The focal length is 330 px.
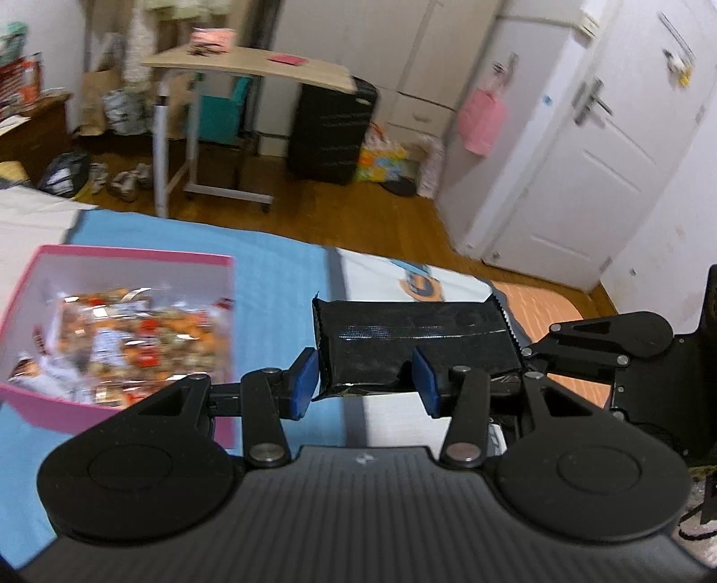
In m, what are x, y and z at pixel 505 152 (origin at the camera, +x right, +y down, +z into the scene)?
(0.598, -0.522, 1.253)

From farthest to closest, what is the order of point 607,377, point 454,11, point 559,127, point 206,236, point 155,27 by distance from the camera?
point 454,11 > point 559,127 > point 155,27 > point 206,236 > point 607,377

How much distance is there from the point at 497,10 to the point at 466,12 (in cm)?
20.5

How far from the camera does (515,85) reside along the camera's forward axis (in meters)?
1.180

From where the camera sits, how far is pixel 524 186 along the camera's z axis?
129.3 centimetres

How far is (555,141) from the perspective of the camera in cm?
113.4

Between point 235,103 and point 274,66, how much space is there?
0.598 metres

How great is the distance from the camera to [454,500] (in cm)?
4.5

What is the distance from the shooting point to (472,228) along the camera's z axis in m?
1.471

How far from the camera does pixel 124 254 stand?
33.6 centimetres

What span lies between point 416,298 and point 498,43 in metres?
1.523

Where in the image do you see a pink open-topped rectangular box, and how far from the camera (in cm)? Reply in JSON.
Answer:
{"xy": [135, 260], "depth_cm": 34.8}

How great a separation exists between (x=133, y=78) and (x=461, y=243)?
1613 mm

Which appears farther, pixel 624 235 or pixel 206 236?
pixel 624 235

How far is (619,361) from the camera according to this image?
143 mm

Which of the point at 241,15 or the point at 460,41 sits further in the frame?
the point at 460,41

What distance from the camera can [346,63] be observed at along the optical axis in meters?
1.416

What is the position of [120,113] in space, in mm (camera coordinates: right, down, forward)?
(-1117, -754, 1101)
